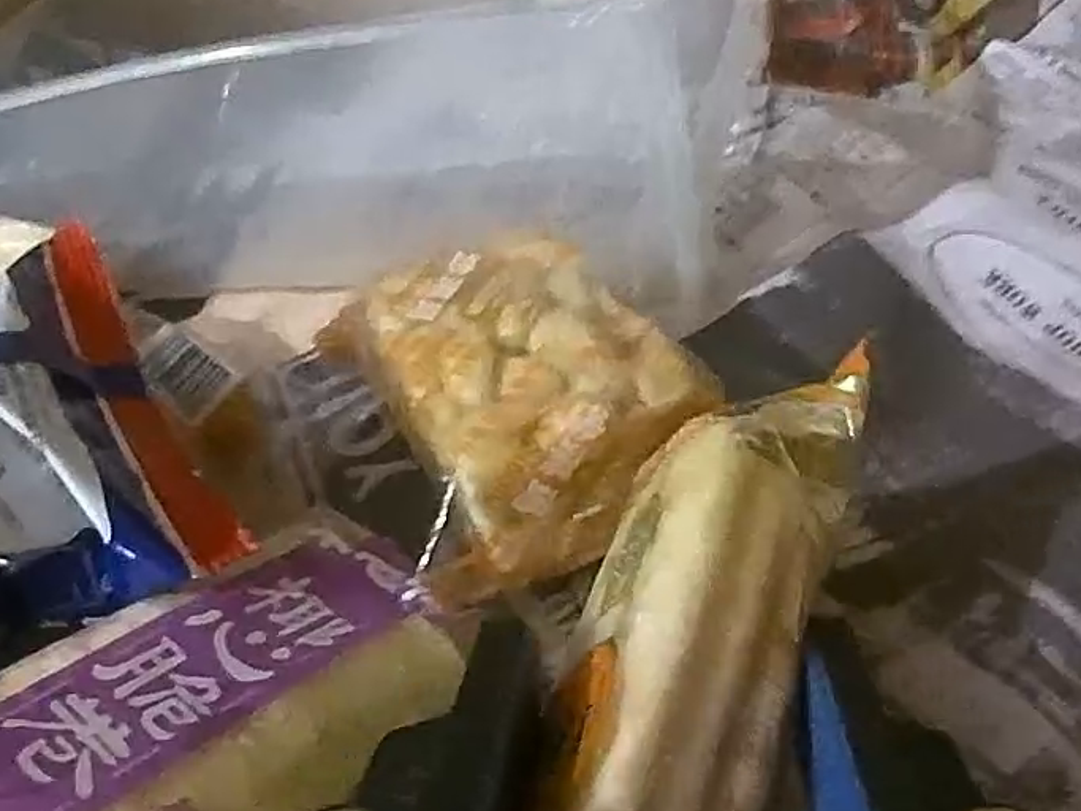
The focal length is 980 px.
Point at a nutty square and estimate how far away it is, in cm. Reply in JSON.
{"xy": [523, 393], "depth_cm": 16.3}
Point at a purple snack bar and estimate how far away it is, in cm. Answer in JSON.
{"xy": [179, 707], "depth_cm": 10.9}
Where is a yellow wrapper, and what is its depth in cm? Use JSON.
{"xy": [684, 707], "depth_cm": 10.1}
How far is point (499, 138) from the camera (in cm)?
20.2
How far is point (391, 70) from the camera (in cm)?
19.2
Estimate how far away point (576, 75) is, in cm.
18.7
